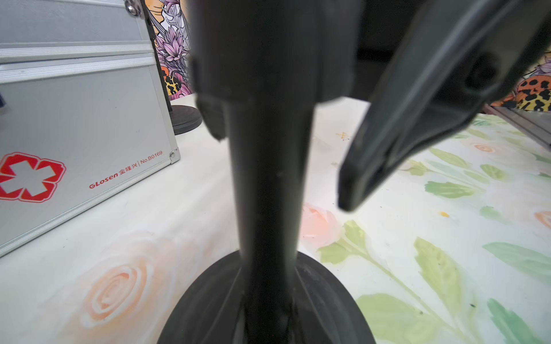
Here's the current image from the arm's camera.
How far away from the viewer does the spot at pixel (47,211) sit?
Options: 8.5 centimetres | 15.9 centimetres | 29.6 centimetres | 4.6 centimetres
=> 15.9 centimetres
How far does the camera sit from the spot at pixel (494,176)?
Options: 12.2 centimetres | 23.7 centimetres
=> 23.7 centimetres
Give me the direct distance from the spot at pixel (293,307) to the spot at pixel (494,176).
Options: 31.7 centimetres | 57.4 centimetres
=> 31.7 centimetres
